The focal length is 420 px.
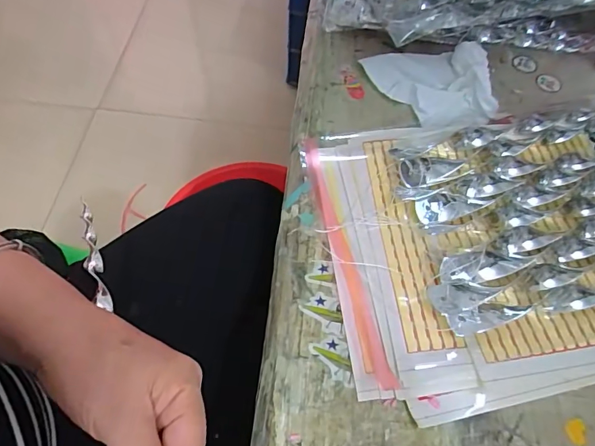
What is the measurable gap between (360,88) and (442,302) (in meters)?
0.245

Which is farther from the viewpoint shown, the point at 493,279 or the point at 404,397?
the point at 493,279

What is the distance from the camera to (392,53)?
462 millimetres

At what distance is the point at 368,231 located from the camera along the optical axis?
0.346m

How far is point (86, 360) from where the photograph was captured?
0.691ft

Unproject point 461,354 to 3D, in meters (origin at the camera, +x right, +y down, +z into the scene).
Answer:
(0.116, 0.094, 0.298)

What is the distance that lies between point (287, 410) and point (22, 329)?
0.557 feet

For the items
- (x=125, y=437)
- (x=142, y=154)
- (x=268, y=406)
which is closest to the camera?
(x=125, y=437)

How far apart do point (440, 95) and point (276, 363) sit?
30.5 centimetres

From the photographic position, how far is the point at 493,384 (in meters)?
0.290

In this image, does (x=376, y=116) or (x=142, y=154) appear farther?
(x=142, y=154)

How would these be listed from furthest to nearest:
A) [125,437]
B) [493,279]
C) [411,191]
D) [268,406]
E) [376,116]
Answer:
[376,116] → [411,191] → [493,279] → [268,406] → [125,437]

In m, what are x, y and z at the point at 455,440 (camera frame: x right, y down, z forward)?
(0.107, 0.147, 0.283)

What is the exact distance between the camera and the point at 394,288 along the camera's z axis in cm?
32.2

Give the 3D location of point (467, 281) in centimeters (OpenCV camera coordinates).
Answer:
(13.0, 4.5, 32.1)

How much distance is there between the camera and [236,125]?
1310mm

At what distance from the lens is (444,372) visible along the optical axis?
29.4 cm

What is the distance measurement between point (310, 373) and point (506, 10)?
0.402 m

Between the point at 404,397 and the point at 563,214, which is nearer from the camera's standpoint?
the point at 404,397

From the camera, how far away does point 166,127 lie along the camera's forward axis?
129.4cm

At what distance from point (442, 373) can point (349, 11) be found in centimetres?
38.4

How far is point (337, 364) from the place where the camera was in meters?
0.305

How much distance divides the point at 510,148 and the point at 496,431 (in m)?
0.239
